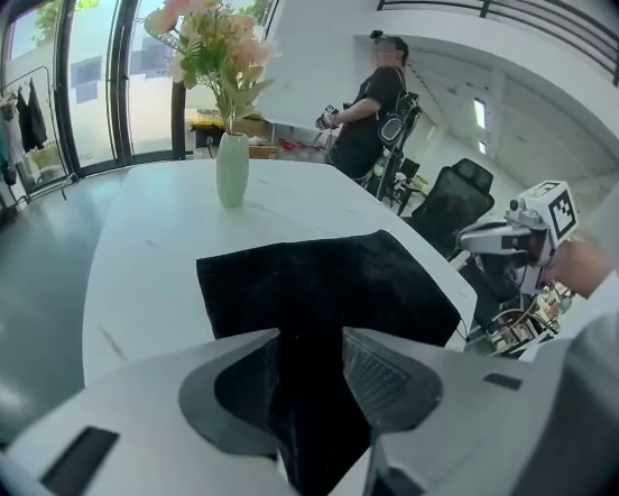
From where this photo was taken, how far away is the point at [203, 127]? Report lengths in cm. 160.7 centimetres.
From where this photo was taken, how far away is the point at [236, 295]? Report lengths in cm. 14.3 centimetres.
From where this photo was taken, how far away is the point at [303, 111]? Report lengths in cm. 214.2 centimetres.
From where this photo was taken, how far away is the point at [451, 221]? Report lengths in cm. 112.9 centimetres.
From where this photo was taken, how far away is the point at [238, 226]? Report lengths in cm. 26.7 centimetres.
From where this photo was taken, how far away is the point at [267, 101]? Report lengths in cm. 184.2 centimetres.
